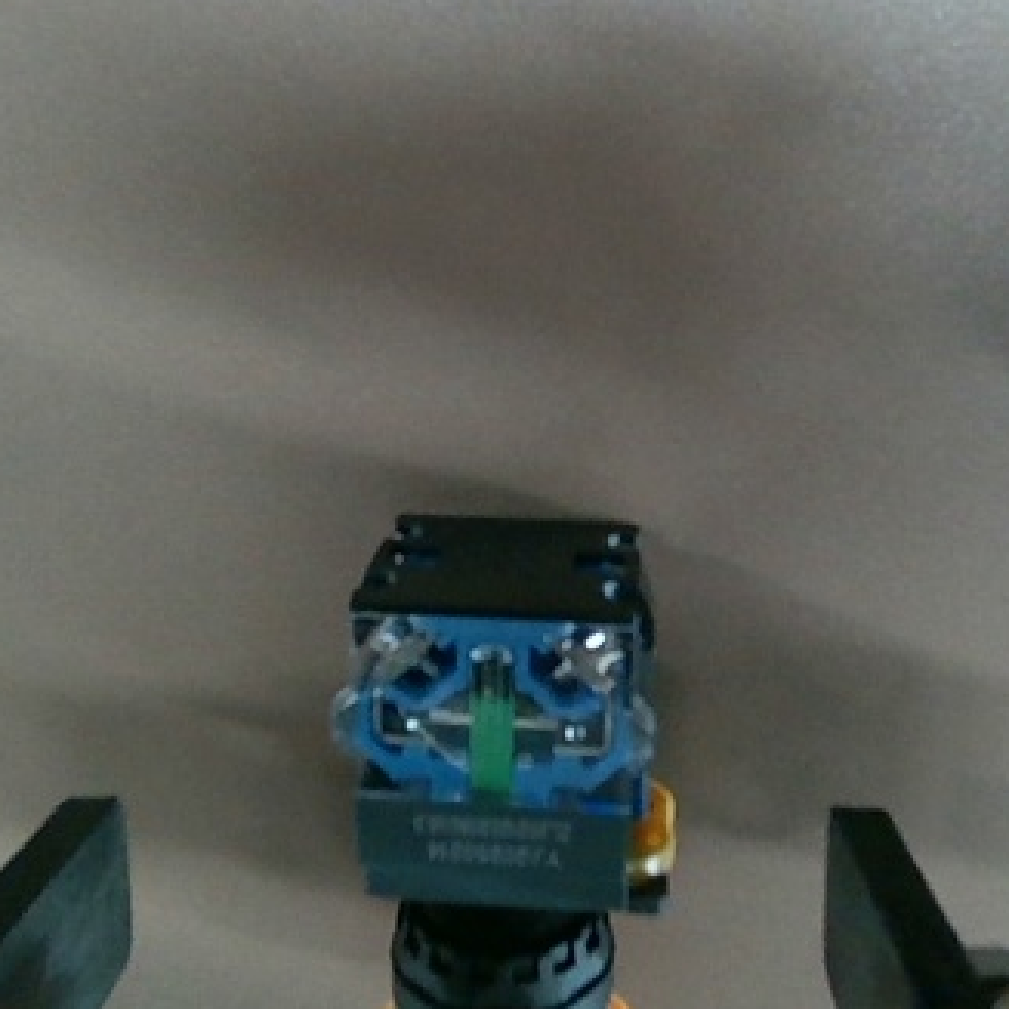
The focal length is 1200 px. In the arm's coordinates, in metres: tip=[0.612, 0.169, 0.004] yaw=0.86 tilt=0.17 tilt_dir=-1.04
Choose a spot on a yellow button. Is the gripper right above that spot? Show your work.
Yellow button: at (501, 887)
Where the gripper would land: (487, 834)
Gap right in the image ≈ 0.004 m
Gap up in the image ≈ 0.007 m, ignoring height (the point only appears below the landing spot because of the viewpoint)
Image right, in the arm's axes = (cos(yaw), sin(yaw)) = (cos(0.86), sin(0.86)) = (0.652, 0.758)
Image up, in the arm's axes = (-sin(yaw), cos(yaw)) = (-0.758, 0.652)
Move = gap right * image right + gap up * image up = 0.004 * (0.652, 0.758) + 0.007 * (-0.758, 0.652) = (-0.003, 0.008) m
New position = tip + move = (0.612, 0.169) + (-0.003, 0.008) = (0.609, 0.177) m
Distance to move = sqrt((-0.003)^2 + 0.008^2) = 0.009 m
Lined up (within 0.02 m)? 0.009 < 0.02, so yes
